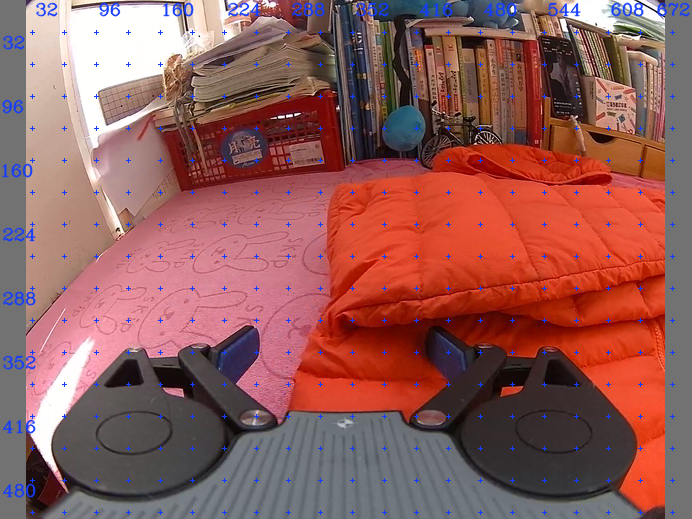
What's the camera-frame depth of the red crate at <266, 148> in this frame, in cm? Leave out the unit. 50.3
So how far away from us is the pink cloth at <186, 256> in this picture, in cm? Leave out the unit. 32.0
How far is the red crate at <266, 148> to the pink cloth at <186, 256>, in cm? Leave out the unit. 27.3
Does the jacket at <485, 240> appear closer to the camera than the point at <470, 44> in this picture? Yep
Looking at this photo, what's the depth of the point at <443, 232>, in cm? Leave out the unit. 17.0
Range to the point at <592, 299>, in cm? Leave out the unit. 12.5
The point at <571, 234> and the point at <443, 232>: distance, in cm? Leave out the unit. 8.8
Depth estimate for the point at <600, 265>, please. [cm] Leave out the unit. 12.6
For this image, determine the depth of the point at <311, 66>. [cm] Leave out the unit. 42.5
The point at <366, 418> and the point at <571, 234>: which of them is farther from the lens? point at <571, 234>
